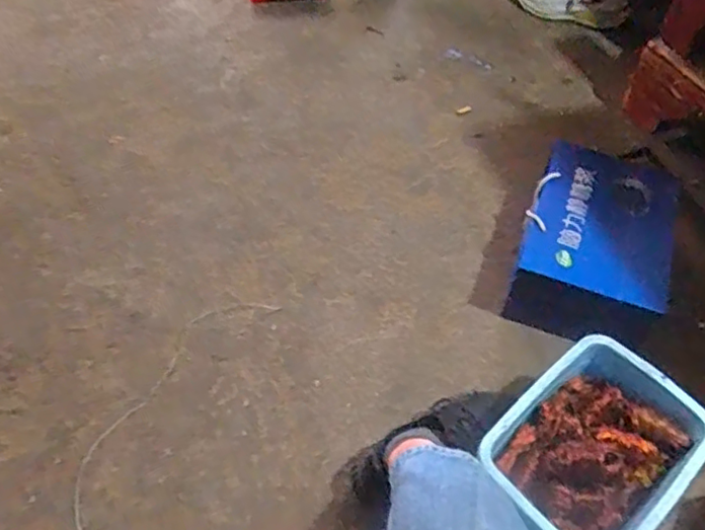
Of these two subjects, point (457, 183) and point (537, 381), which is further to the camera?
point (457, 183)

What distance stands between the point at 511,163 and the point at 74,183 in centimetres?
85.2

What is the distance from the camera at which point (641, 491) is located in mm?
781

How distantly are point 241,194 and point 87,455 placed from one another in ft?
1.744

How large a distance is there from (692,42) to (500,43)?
45.0 cm

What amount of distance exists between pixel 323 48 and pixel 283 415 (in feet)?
3.049

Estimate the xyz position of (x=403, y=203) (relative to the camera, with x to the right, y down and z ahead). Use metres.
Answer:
(0.101, -0.122, 1.219)

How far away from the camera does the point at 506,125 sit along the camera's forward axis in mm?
1300

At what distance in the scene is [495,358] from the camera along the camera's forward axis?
0.983 meters

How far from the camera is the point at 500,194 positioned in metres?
1.187

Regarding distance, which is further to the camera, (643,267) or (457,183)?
(457,183)

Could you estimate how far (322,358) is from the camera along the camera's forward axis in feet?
3.279

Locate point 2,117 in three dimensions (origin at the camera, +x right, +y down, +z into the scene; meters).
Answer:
(-0.709, -0.300, 1.264)

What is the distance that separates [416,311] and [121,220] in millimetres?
578

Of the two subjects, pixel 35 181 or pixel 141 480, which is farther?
pixel 35 181

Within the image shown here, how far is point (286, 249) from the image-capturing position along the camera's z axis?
110.5cm

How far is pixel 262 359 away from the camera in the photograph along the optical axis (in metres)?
0.984

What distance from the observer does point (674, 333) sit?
111.0 cm

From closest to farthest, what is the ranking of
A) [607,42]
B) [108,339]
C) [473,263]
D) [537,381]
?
1. [537,381]
2. [108,339]
3. [473,263]
4. [607,42]

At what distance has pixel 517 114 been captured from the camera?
132.3 centimetres

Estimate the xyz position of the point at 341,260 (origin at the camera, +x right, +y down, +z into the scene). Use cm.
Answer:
(-1.9, -0.8, 111.2)

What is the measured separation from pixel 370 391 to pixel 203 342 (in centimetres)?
28.2

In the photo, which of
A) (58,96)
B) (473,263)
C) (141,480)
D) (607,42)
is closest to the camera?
(141,480)
